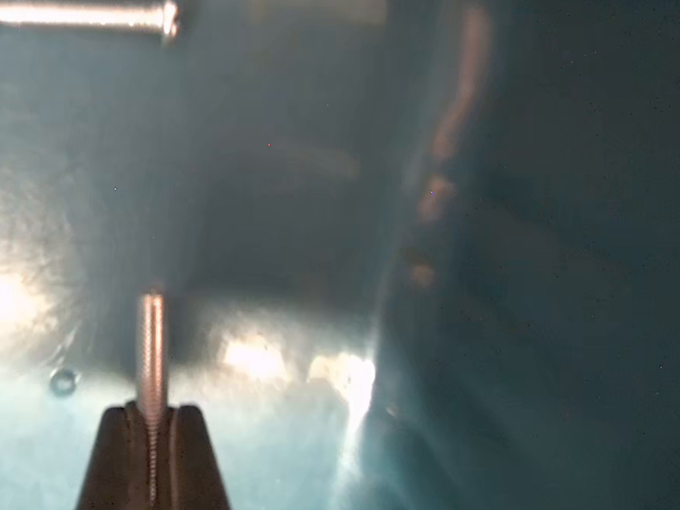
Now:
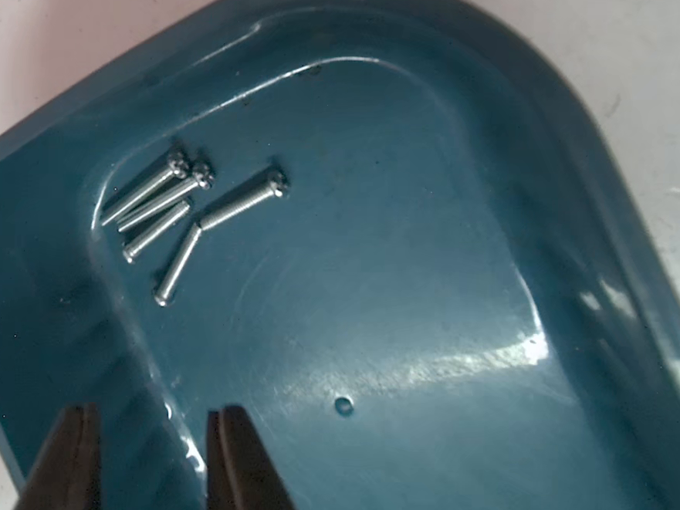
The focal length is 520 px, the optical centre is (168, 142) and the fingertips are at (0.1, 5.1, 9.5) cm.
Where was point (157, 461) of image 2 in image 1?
out of view
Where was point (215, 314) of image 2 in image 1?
out of view
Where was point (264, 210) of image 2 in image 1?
[120, 43]
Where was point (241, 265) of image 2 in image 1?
[22, 108]
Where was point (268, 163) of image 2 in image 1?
out of view
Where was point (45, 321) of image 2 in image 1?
out of view
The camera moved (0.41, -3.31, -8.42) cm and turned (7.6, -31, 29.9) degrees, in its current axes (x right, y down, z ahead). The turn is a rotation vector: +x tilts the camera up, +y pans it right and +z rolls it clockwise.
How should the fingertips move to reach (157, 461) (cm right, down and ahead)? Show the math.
Same point in image 1: out of view, so can't triangulate
Depth by eye ~ 20.5 cm
Right of the camera ~ -0.4 cm
Down from the camera ~ 11.7 cm
From the fingertips = (right, down, depth) - fingertips = (-0.4, 11.7, 20.5) - (0.1, 5.1, 9.5) = (-0.5, 6.6, 11.0) cm
Between the fingers? no
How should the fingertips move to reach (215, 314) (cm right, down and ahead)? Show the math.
Same point in image 1: out of view, so can't triangulate
Depth by eye ~ 19.3 cm
Right of the camera ~ 1.8 cm
Down from the camera ~ 6.0 cm
From the fingertips = (right, down, depth) - fingertips = (1.8, 6.0, 19.3) - (0.1, 5.1, 9.5) = (1.7, 0.9, 9.8) cm
Between the fingers? no
